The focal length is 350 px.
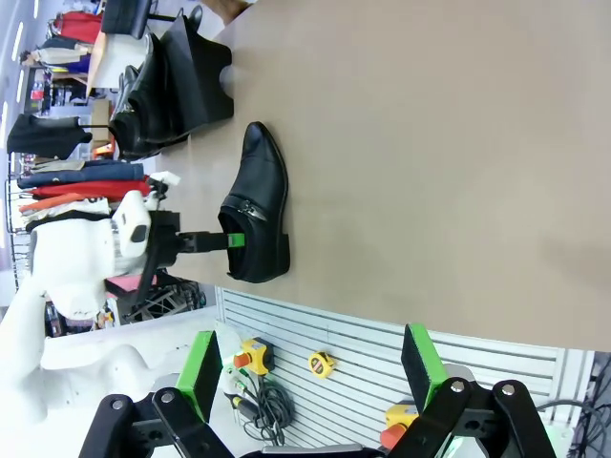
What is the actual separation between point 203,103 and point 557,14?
23.93 inches

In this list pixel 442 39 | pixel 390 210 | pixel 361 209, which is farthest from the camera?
pixel 361 209

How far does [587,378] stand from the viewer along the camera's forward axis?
1.136 feet

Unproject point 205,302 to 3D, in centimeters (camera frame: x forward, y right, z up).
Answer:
(322.4, -98.7, -64.8)

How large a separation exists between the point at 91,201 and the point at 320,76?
5.268ft

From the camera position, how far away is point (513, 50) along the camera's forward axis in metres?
0.280

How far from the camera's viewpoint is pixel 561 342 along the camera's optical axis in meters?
0.278

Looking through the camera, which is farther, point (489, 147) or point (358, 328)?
point (358, 328)

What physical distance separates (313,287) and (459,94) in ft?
1.180

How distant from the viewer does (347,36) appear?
438 millimetres

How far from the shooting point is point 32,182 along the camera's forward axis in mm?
1385

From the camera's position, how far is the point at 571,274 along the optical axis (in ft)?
0.887

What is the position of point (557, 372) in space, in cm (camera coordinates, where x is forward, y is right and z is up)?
(38.5, 36.6, -20.0)

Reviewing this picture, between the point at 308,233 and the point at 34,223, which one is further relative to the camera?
the point at 34,223

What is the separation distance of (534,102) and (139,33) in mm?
3220

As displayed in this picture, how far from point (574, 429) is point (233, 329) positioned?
0.941m

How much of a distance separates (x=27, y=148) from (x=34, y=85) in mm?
7767

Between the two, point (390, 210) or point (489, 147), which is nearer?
point (489, 147)

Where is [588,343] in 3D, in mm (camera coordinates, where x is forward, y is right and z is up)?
(255, 286, -108)

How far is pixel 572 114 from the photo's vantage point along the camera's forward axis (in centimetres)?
24.9

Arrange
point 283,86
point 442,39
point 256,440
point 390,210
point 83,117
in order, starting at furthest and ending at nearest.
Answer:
point 83,117 → point 256,440 → point 283,86 → point 390,210 → point 442,39

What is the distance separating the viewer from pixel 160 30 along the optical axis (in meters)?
2.742

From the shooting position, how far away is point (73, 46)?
10.130 ft
